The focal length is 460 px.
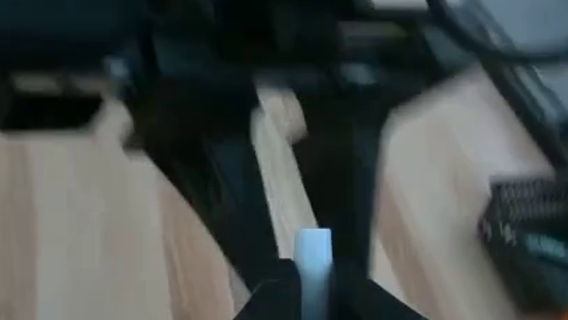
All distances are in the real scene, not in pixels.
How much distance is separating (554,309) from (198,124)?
30.8 centimetres

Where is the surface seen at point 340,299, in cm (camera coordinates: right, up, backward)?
(1.0, -2.6, -8.3)

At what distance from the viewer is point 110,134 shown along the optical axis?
0.389 meters

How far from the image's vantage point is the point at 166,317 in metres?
0.300

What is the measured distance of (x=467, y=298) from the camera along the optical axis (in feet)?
1.183

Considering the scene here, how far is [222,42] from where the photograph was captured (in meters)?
0.144

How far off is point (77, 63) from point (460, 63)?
5.34 inches

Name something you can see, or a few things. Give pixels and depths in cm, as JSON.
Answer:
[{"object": "marker", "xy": [313, 246], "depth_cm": 10.2}]

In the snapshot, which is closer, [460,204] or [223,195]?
[223,195]

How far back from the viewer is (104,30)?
0.376ft

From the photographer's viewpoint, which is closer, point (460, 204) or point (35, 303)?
point (35, 303)

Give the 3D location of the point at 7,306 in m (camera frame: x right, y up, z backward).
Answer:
(-0.180, -0.095, -0.282)

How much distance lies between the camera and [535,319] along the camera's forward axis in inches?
14.23

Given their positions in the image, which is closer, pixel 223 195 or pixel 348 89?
pixel 223 195

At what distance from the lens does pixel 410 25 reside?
0.174 m

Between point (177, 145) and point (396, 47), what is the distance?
8.7 centimetres

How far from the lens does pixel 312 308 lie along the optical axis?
9.4cm

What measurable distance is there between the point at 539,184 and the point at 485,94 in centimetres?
17.4
